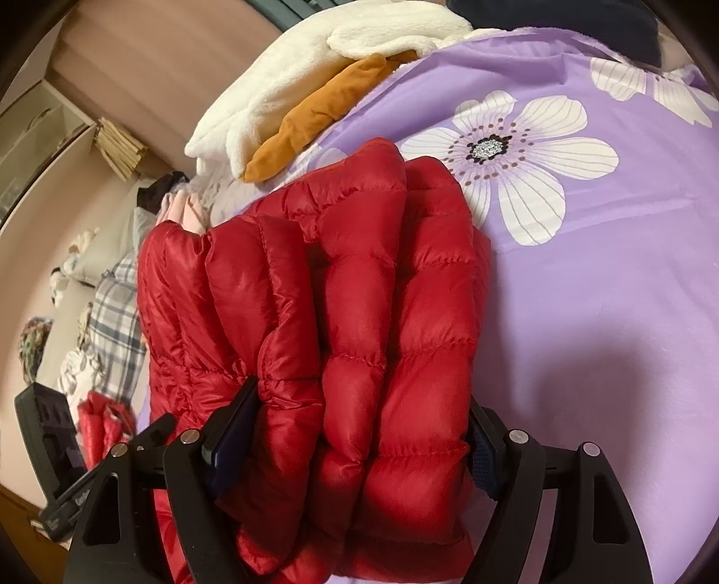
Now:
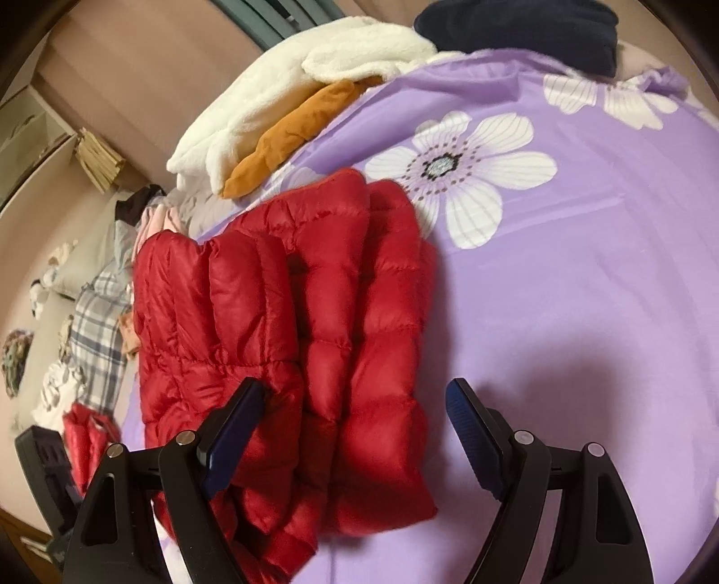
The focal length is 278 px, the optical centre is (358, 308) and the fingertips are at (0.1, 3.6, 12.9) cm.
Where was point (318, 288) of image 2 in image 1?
[343, 284]
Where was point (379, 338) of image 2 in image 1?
[422, 357]
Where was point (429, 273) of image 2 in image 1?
[484, 273]
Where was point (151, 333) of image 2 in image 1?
[151, 338]
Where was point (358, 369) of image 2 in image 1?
[392, 398]
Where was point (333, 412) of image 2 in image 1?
[358, 451]
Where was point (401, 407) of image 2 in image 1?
[448, 454]
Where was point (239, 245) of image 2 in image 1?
[242, 236]
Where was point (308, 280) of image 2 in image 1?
[330, 274]
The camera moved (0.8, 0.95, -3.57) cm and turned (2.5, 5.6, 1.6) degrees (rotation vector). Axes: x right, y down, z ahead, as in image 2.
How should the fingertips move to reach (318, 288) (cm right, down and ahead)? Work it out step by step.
Match in image 1: (343, 284)
Lens distortion: small
With the camera's turn undone = (343, 284) rotated by (-2.5, -5.6, -1.6) degrees = (315, 297)
Disparity in y = 297 - 288 = 9 px, too small to triangulate
Estimated depth ≈ 13.7 cm
Right of the camera = (x - centre x) * depth / focal length = (318 - 358) * 13.7 / 278 = -2.0 cm
Down from the camera = (y - centre y) * depth / focal length = (288 - 308) * 13.7 / 278 = -1.0 cm
Offset = (right, down, depth) - fingertips = (-2.0, -1.0, 13.7) - (0.1, 3.6, 12.9) = (-2.1, -4.6, 0.8) cm
Between the fingers? no
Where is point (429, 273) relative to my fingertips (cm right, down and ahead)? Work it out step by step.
Match in image 1: (484, 273)
Lens distortion: too large to triangulate
Estimated depth ≈ 17.1 cm
Right of the camera = (x - centre x) * depth / focal length = (429 - 358) * 17.1 / 278 = 4.4 cm
Down from the camera = (y - centre y) * depth / focal length = (273 - 308) * 17.1 / 278 = -2.2 cm
Offset = (right, down, depth) - fingertips = (4.4, -2.2, 17.1) - (0.1, 3.6, 12.9) = (4.3, -5.8, 4.2) cm
Between the fingers? no
